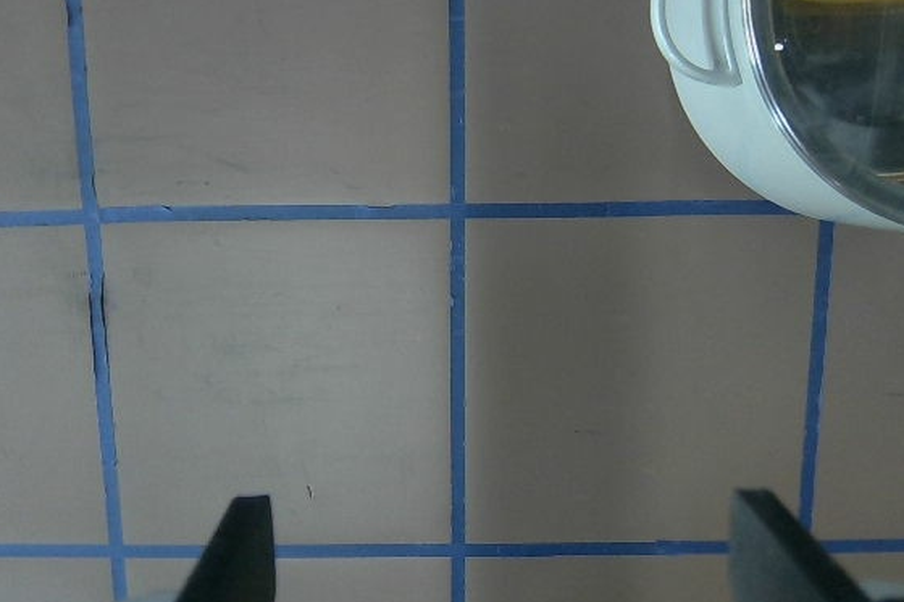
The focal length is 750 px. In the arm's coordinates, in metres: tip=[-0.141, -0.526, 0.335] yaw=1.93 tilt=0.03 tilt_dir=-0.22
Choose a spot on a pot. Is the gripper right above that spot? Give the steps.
Pot: pixel (724, 94)
Spot straight below the gripper: (465, 260)
Gap right in the picture ≈ 0.130 m
Gap up in the picture ≈ 0.101 m
Picture right, in the arm's axes = (cos(yaw), sin(yaw)) = (cos(1.93), sin(1.93)) = (-0.352, 0.936)
Picture up, in the arm's axes = (-sin(yaw), cos(yaw)) = (-0.936, -0.352)
Move = gap right × picture right + gap up × picture up = 0.130 × (-0.352, 0.936) + 0.101 × (-0.936, -0.352) = (-0.140, 0.086) m
Goal = tip + move = (-0.141, -0.526) + (-0.140, 0.086) = (-0.281, -0.440) m
Distance to move = √((-0.140)² + 0.086²) = 0.164 m
Lined up (within 0.02 m)? 0.164 ≥ 0.02, so no
